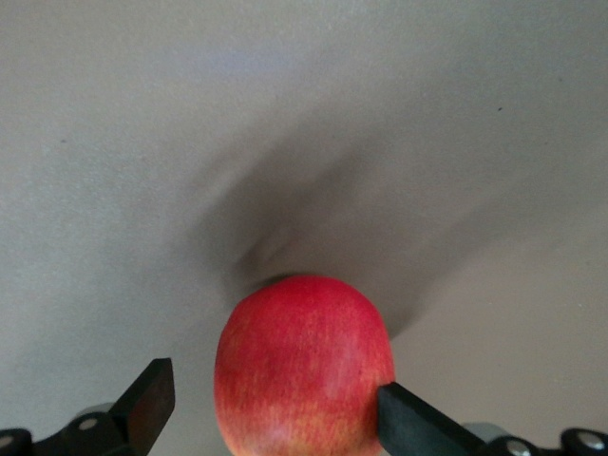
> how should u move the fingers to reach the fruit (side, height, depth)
1.0 cm right, 1.8 cm up, 3.3 cm back
